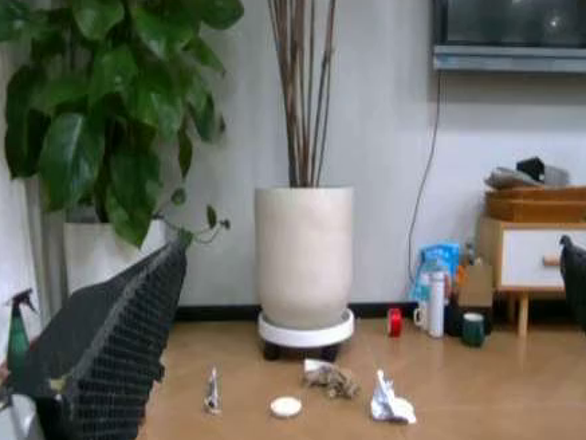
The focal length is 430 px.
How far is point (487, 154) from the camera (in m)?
2.058
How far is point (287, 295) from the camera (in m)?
1.582
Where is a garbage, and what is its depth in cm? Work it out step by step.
Location: (319, 372)
Opposite edges: (305, 370), (357, 391)
Size in the image = √((357 − 305)² + (391 − 370)²) = 56 px
Actual size ≈ 19.1 cm
Distance from the camera = focal length × actual size ÷ size in the image = 430 × 19.1 ÷ 56 = 146.7 cm
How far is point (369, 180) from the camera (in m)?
2.050
